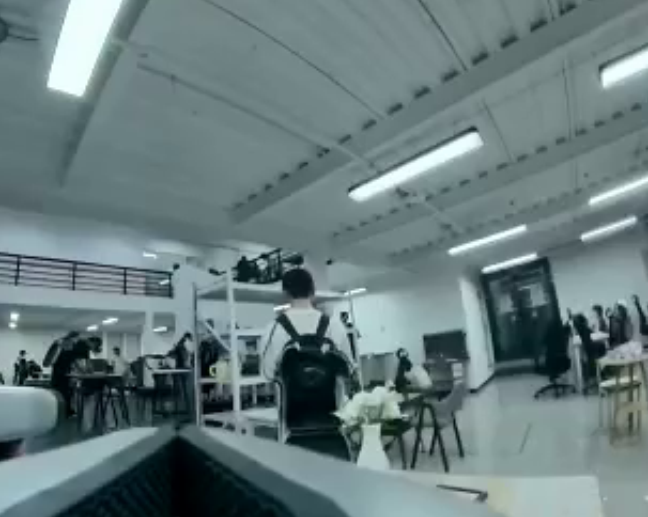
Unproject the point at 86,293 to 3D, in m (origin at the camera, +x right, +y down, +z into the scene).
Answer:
(-3.173, 0.496, 3.532)

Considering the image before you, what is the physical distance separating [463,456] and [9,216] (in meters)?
6.363

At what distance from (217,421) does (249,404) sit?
0.342 metres

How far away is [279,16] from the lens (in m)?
1.613

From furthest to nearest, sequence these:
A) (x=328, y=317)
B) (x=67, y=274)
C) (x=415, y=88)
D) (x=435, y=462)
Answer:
(x=67, y=274), (x=435, y=462), (x=415, y=88), (x=328, y=317)

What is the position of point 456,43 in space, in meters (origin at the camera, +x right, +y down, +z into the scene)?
(0.999, -1.412, 2.083)

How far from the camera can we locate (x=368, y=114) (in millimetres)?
2634

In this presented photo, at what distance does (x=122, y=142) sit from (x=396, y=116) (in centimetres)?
220.9

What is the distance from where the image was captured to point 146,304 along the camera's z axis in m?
4.012

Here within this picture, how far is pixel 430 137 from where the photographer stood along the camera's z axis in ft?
9.951

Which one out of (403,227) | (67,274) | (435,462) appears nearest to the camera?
(435,462)

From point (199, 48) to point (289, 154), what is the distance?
4.547 feet

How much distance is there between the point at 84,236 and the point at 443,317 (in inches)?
237.05

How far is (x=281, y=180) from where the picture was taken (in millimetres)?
3292

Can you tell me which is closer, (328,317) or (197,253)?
(328,317)

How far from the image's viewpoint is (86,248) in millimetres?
3678

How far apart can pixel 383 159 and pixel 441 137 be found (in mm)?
569

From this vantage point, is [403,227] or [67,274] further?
[403,227]

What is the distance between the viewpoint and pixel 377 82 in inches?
91.19

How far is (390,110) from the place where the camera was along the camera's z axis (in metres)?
2.638

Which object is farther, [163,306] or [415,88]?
[163,306]

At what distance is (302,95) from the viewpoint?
2.263 metres

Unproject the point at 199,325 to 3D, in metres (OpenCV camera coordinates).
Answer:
(-1.203, 0.690, 3.015)
